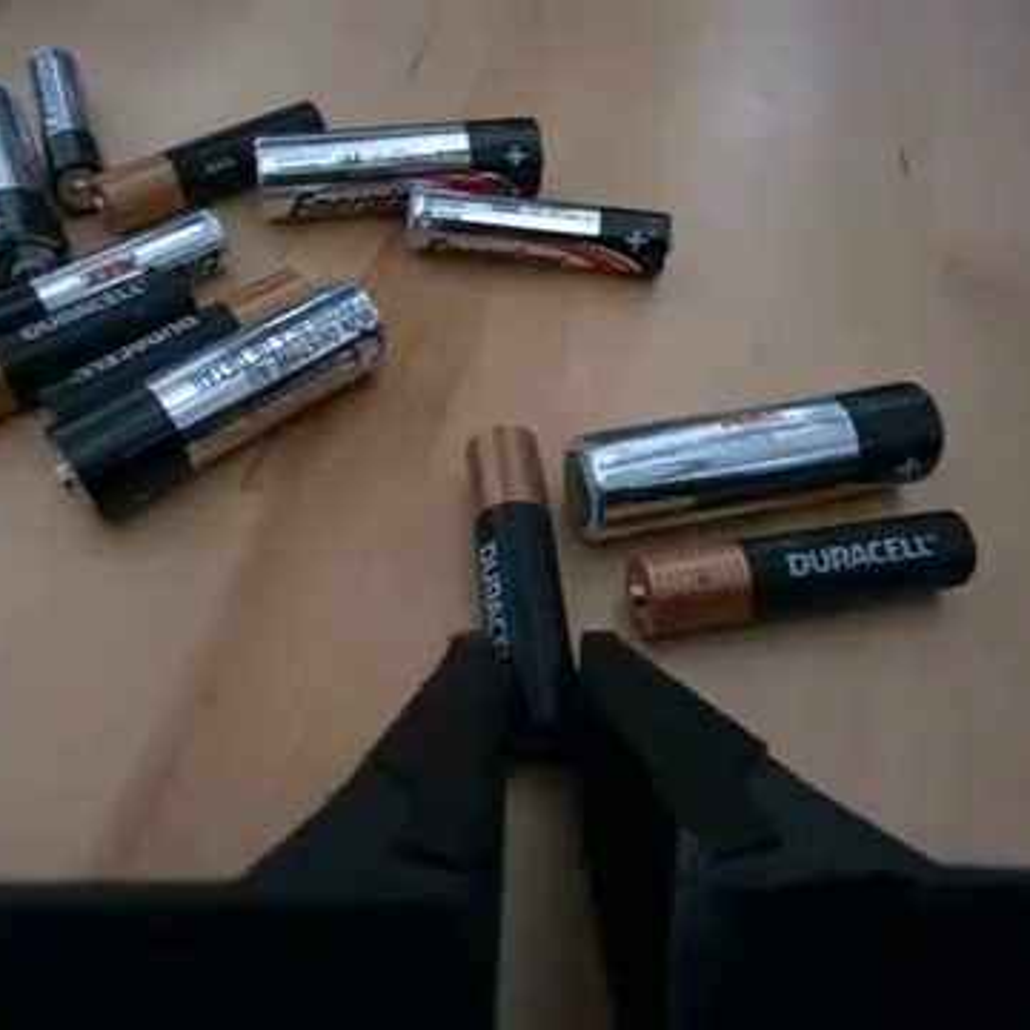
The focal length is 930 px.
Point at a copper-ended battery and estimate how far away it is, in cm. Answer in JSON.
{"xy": [859, 562], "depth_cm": 11.3}
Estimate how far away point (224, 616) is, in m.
0.12
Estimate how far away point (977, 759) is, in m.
0.11
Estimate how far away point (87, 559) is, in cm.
12.2
